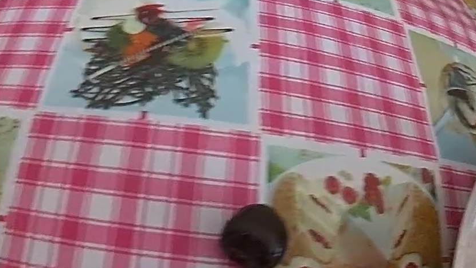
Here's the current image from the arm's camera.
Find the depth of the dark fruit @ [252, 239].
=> around 5.6 in
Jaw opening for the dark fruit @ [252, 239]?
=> around 1.1 in
